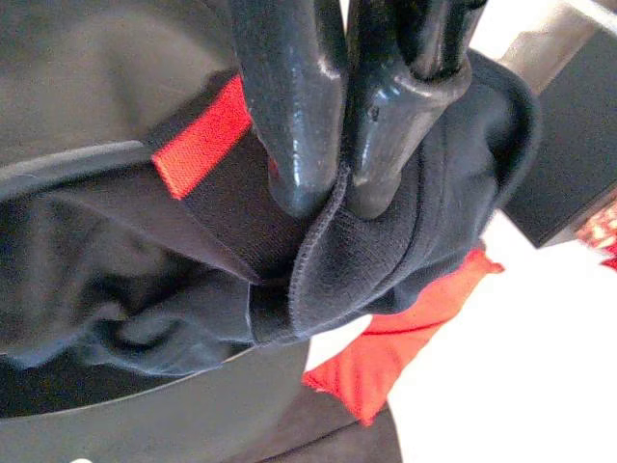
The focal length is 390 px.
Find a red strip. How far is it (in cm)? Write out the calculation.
Position in the image: (199, 145)
Edges: (192, 122), (224, 155)
Span in pixels = sqrt((224 - 192)^2 + (155 - 122)^2) = 46 px
Real span ≈ 1.2 cm
Depth = focal length * real span / span in pixels = 390 * 1.2 / 46 = 10.2 cm
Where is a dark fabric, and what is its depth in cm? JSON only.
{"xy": [386, 260], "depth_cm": 10.1}
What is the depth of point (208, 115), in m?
0.100
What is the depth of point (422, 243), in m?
0.108
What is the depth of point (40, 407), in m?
0.260
